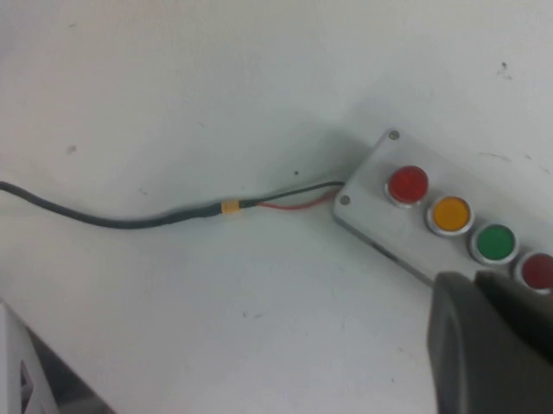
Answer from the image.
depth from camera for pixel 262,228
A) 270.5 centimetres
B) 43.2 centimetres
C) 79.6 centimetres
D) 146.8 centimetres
B
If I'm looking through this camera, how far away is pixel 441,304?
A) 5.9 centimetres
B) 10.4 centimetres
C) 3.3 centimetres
B
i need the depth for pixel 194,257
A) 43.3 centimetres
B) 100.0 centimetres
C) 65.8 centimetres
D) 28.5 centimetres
A
